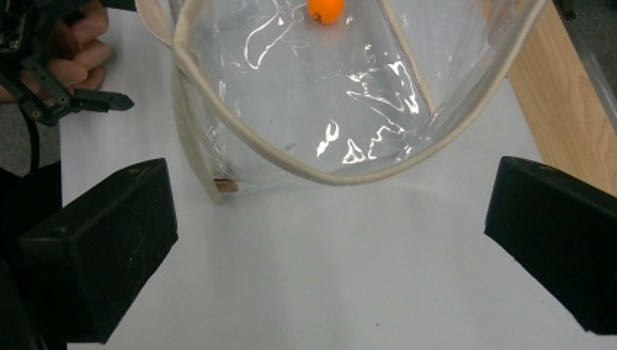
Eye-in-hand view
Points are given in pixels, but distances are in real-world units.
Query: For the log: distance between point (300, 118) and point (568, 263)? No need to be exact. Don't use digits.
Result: Eleven inches
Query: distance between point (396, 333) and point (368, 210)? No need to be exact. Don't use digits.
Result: Five inches
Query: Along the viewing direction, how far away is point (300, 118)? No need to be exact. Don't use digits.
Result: Thirteen inches
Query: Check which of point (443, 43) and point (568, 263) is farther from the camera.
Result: Point (443, 43)
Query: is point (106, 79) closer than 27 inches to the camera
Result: Yep
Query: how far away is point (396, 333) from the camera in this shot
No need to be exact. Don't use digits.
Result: Eleven inches
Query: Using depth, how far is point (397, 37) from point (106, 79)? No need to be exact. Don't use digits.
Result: Thirteen inches
